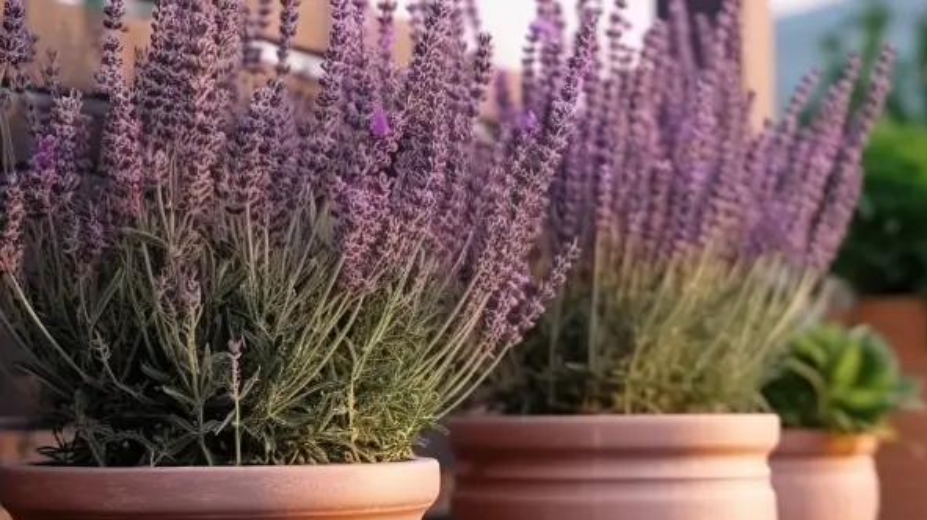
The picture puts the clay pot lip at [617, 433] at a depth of 2.40m.
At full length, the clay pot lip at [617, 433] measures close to 0.26m.
